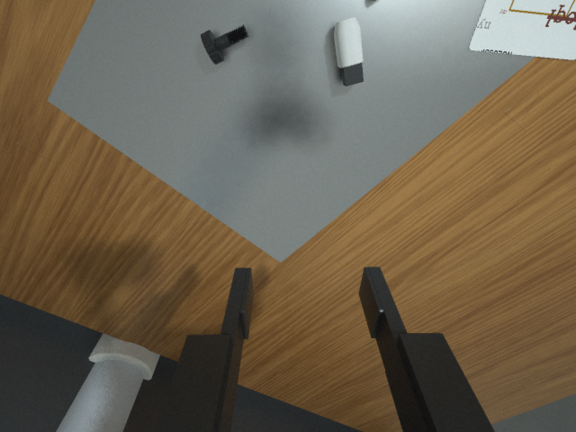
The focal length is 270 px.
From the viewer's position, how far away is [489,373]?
45.2cm

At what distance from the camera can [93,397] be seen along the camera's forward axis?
317mm

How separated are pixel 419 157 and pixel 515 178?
3.96 inches

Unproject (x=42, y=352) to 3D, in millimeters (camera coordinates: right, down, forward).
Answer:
(-300, 167, 328)

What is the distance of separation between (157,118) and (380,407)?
1.945 ft

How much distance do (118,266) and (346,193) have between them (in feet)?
0.845

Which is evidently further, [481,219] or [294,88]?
[481,219]

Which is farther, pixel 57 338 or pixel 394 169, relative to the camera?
pixel 57 338

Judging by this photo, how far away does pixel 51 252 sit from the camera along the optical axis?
282 mm

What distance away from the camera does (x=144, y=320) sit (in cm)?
34.6

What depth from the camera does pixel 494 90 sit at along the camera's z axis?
212 mm

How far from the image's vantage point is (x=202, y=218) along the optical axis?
26.6cm

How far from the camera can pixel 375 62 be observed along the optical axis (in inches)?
7.82

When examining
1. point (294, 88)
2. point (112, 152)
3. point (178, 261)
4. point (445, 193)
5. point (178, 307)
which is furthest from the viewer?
point (178, 307)

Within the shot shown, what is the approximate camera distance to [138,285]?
312mm

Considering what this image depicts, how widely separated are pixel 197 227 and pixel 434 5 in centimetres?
26.1

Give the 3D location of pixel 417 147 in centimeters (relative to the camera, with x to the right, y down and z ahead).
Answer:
(11.3, -6.0, 23.5)
